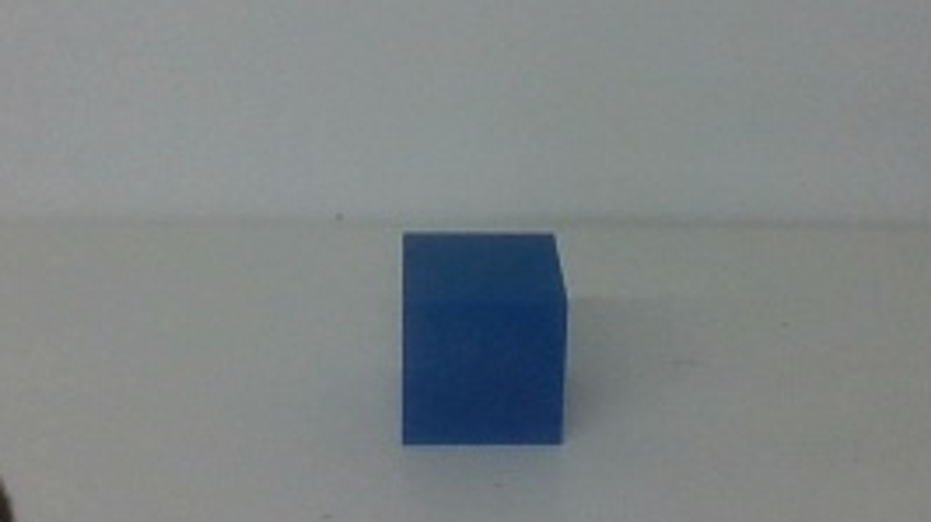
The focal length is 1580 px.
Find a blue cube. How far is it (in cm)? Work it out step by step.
Location: (484, 341)
Opposite edges: (484, 236), (484, 446)
Span in the image = 446 - 236 = 210 px
Real span ~ 6.8 cm
Depth = focal length * real span / span in the image = 1580 * 6.8 / 210 = 51.2 cm
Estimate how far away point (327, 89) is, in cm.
63.2
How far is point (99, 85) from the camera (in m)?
0.632
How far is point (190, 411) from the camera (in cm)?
51.8
